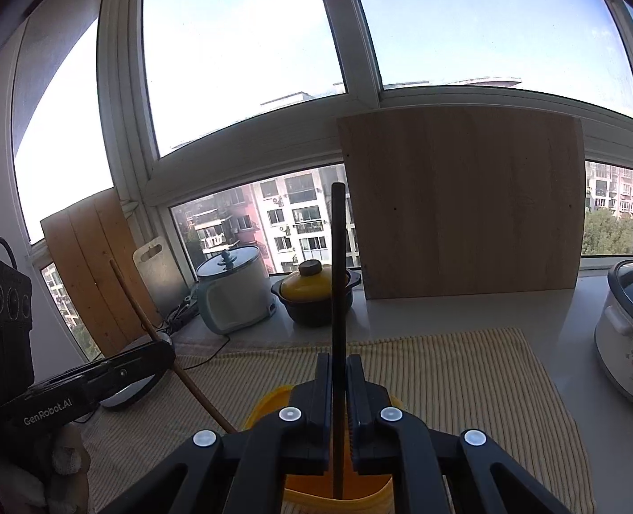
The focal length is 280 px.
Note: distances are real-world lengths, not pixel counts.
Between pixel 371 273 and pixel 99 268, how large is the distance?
28.32 inches

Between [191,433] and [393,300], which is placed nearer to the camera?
[191,433]

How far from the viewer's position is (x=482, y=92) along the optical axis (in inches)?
17.99

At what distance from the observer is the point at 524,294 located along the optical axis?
50.1 centimetres

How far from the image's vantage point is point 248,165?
2.083 feet

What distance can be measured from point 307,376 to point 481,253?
1.436 feet

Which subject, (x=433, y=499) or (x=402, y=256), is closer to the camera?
(x=433, y=499)

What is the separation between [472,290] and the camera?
0.552 meters

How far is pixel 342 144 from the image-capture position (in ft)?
1.745

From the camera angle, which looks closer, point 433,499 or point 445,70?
point 433,499

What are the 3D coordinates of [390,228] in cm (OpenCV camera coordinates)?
(15.4, -6.1, 56.4)

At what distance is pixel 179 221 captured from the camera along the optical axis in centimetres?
84.4

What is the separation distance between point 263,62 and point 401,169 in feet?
1.423

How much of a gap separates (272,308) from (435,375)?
0.427 meters

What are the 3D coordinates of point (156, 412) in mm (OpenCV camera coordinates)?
(-320, 290, 405)

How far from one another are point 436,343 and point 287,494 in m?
0.375

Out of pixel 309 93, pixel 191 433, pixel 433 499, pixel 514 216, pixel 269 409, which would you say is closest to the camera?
pixel 433 499

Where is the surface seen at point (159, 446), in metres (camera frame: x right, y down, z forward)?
(-0.280, 0.311, 0.331)

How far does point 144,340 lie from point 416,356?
663mm

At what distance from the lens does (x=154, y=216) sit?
78.2 cm

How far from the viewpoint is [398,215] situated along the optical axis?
0.549 metres

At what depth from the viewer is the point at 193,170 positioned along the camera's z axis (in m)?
0.681

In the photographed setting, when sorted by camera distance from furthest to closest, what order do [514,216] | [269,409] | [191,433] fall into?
[514,216], [191,433], [269,409]
